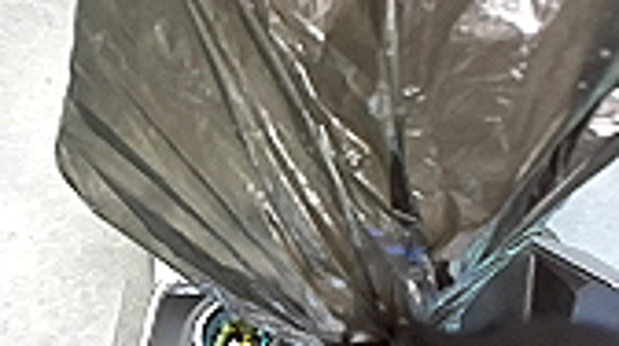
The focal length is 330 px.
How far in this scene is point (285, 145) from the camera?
13.0 cm

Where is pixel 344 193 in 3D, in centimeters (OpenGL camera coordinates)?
(1.3, -0.8, -12.3)

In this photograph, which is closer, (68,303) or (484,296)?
(484,296)

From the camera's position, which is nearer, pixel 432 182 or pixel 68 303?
pixel 432 182

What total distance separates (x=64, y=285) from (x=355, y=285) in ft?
1.642

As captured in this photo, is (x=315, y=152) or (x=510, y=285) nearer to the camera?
(x=315, y=152)

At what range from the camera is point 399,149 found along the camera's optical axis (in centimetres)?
12.4

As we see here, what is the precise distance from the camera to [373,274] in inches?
4.75

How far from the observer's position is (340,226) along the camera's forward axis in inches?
4.88

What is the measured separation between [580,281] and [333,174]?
0.417 meters

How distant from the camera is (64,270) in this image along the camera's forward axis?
0.454m

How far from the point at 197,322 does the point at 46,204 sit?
0.346m

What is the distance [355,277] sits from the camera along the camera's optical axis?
122 mm

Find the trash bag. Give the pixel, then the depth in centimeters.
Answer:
[274,138], 13.1 centimeters

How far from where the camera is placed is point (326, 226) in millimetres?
124

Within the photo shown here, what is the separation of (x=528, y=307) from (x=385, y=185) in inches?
15.79

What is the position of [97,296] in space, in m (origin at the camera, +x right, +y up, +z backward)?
(-0.300, -0.176, -0.474)

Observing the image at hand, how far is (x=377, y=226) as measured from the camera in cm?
12.2
